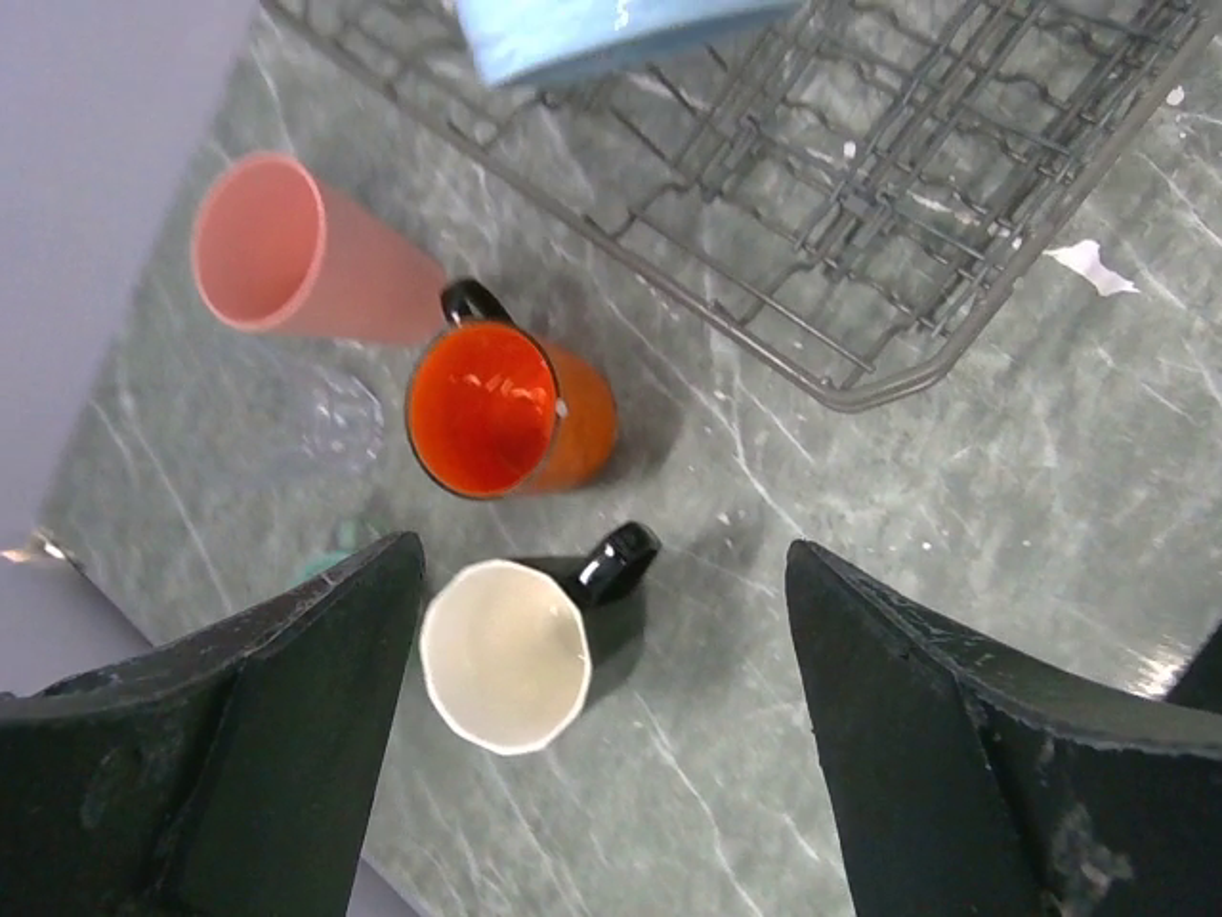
A laser rangefinder at the camera fires one pulse that strikes both the light-blue mug at pixel 541,42 and the orange mug at pixel 510,415. Does the reflection off the light-blue mug at pixel 541,42 come back earlier?
Options: yes | no
yes
Using top-left origin pixel coordinates, which of the orange mug at pixel 510,415 or the light-blue mug at pixel 541,42 has the minimum vertical coordinate?
Options: the light-blue mug | the orange mug
the light-blue mug
